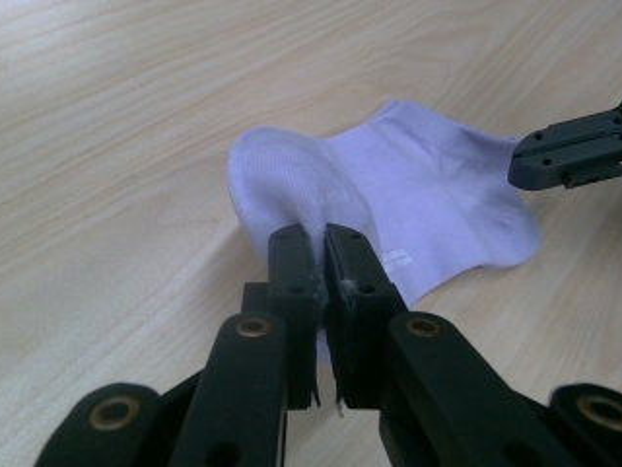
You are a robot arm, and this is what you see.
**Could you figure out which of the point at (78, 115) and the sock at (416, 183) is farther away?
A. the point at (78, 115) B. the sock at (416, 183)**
B

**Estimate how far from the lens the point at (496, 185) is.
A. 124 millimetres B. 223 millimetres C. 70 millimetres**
B

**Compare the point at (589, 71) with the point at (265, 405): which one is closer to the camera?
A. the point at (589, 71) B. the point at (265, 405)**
B

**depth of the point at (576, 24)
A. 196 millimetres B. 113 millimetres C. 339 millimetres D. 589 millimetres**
C

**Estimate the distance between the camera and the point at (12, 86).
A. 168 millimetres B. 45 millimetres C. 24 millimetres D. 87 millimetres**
A

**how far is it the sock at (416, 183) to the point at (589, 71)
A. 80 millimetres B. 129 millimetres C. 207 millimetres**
C

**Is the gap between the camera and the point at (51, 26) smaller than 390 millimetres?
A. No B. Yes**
B

